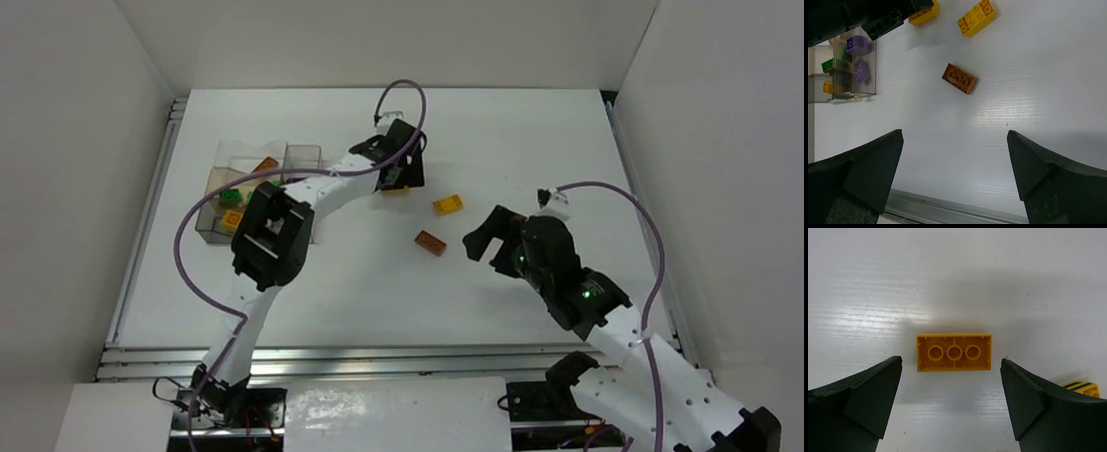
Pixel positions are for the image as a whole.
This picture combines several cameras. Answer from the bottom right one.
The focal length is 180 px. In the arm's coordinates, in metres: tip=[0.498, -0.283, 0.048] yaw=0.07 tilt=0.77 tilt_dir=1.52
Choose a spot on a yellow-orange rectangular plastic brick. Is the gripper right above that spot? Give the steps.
Yellow-orange rectangular plastic brick: at (954, 352)
Going straight down, the gripper lands at: (949, 359)
Gap right in the picture ≈ 0.004 m
Gap up in the picture ≈ 0.007 m
Picture right, in the arm's axes = (cos(yaw), sin(yaw)) = (cos(0.07), sin(0.07)) = (0.998, 0.070)
Picture up, in the arm's axes = (-sin(yaw), cos(yaw)) = (-0.070, 0.998)
Move = gap right * picture right + gap up * picture up = 0.004 * (0.998, 0.070) + 0.007 * (-0.070, 0.998) = (0.004, 0.007) m
Goal = tip + move = (0.498, -0.283) + (0.004, 0.007) = (0.502, -0.276) m
Length of the move = sqrt(0.004^2 + 0.007^2) = 0.008 m
Lined up (within 0.02 m)? 0.008 < 0.02, so yes
